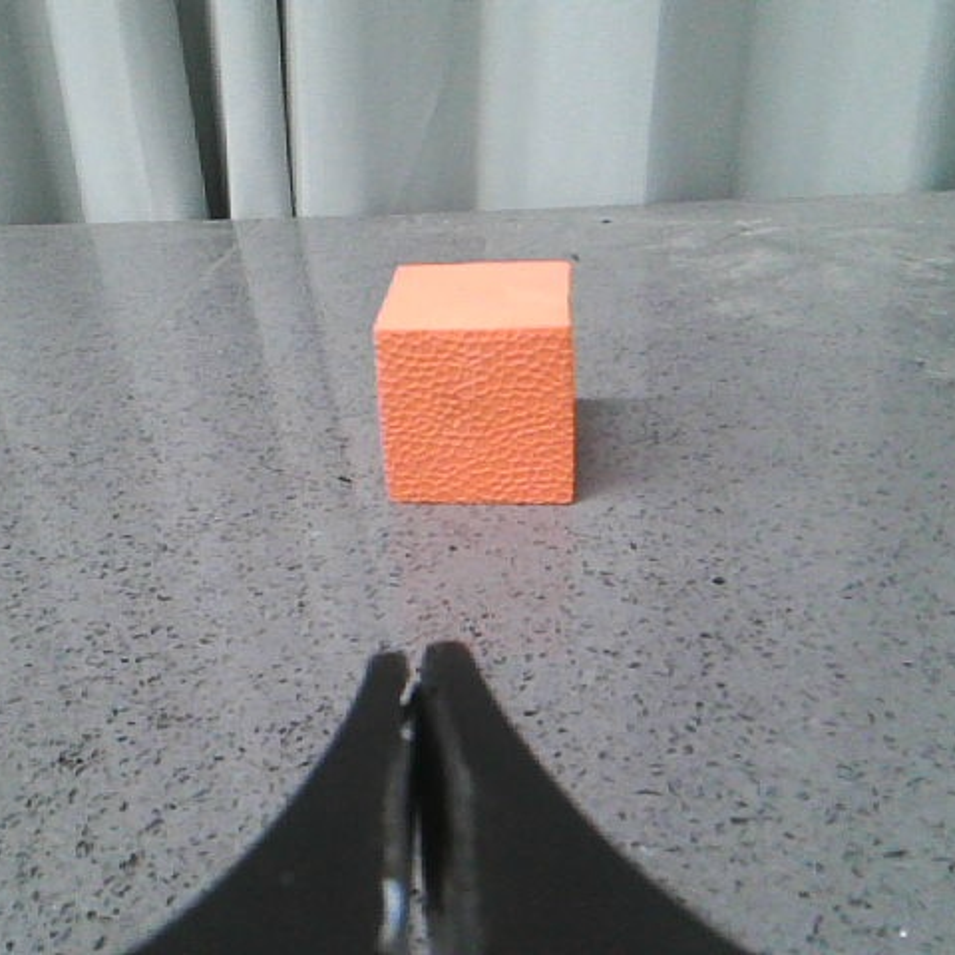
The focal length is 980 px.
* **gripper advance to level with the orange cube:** 18.1 centimetres
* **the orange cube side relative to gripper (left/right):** Right
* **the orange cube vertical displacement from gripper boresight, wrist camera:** 0.3 centimetres up
